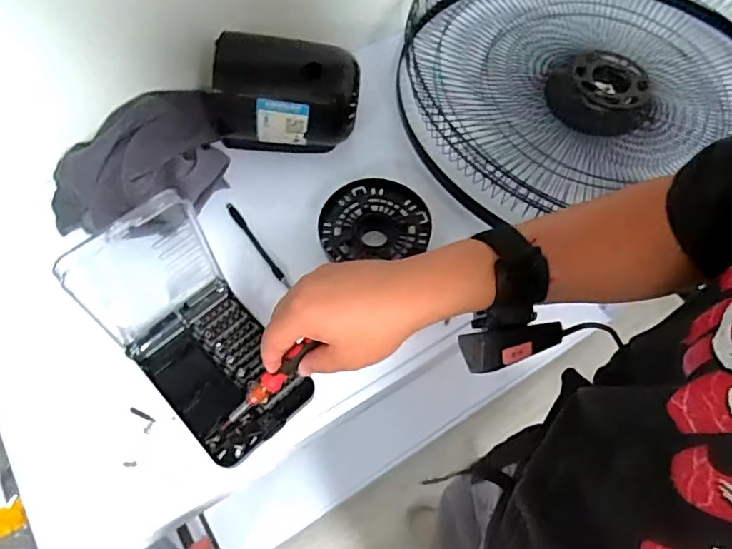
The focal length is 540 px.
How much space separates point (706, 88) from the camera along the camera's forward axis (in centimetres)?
66.8

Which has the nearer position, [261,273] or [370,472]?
[261,273]

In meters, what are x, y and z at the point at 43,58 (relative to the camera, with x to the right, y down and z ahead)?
(-0.363, -0.243, 0.599)

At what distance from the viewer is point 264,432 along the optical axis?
0.471 metres

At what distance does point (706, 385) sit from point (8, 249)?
636 millimetres

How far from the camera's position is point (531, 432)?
57.2cm

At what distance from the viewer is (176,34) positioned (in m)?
0.620

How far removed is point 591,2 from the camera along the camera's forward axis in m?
0.749

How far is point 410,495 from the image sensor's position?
4.168 feet

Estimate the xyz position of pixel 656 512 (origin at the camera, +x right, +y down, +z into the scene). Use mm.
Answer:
(145, 119, 274)

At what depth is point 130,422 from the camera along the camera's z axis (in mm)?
480

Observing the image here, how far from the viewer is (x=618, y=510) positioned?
30.3cm

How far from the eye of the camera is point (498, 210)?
0.577 meters

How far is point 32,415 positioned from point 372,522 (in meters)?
0.956

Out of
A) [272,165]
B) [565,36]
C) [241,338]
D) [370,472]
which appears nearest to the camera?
[241,338]

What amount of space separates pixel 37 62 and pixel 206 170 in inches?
9.46

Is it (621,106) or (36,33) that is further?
(621,106)

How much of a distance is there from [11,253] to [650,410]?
61.3 cm

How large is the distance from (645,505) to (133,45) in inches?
25.72

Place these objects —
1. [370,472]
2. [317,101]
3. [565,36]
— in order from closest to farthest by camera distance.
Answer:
1. [317,101]
2. [565,36]
3. [370,472]

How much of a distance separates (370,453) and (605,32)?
913 millimetres

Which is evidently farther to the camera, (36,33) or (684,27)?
(684,27)

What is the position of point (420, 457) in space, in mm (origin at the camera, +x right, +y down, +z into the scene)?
(128, 429, 1266)
